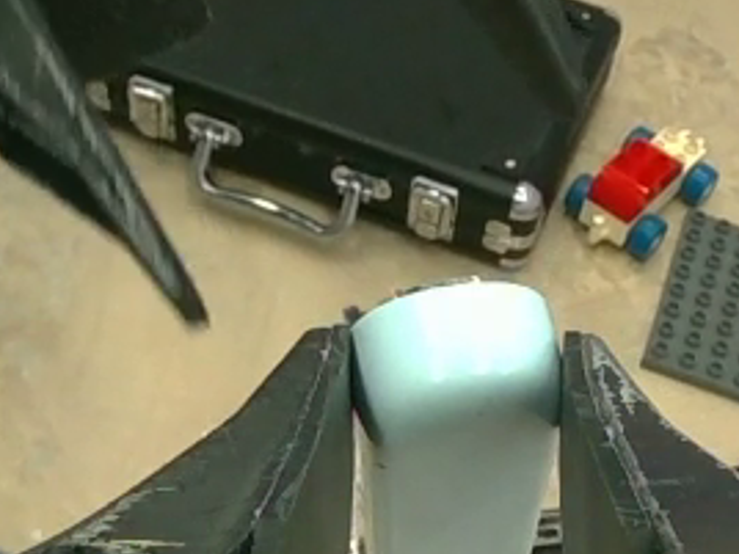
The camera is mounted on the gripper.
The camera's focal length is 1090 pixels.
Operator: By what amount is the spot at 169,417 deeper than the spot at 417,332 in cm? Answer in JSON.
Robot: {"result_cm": 42.7}
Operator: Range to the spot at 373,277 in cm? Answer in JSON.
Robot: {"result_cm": 63.2}
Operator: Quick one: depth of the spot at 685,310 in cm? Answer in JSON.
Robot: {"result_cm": 61.9}
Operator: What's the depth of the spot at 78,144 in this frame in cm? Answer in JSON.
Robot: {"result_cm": 21.1}
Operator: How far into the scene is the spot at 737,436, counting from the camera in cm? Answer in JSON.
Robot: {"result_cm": 57.5}
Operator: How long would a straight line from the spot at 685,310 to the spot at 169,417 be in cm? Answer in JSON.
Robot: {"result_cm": 29.4}
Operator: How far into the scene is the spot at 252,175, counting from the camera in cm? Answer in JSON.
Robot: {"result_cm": 66.1}
